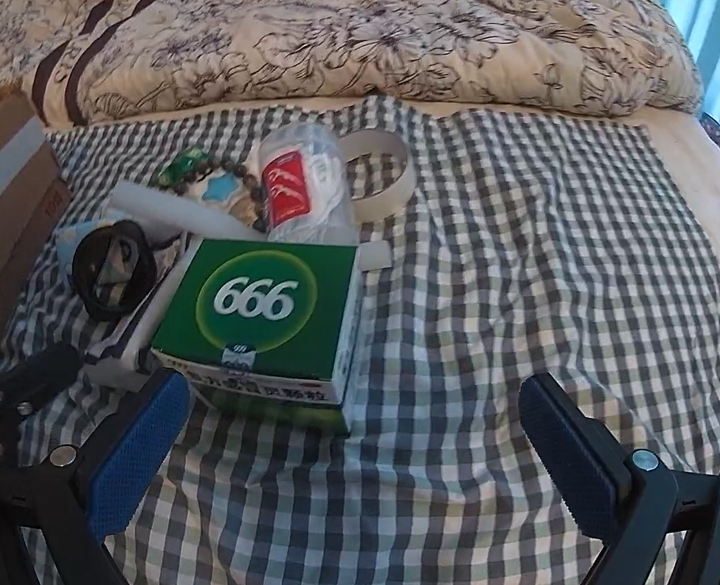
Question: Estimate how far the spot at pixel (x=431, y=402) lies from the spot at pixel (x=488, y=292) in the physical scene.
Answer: 3.5 inches.

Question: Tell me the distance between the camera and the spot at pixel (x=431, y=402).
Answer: 8.8 inches.

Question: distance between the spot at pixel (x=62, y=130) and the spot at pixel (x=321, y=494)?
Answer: 22.7 inches.

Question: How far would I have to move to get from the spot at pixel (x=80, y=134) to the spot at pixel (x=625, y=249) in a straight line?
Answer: 25.1 inches.

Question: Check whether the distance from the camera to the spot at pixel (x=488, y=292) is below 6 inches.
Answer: No.

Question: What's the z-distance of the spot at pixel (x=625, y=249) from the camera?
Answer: 11.1 inches.

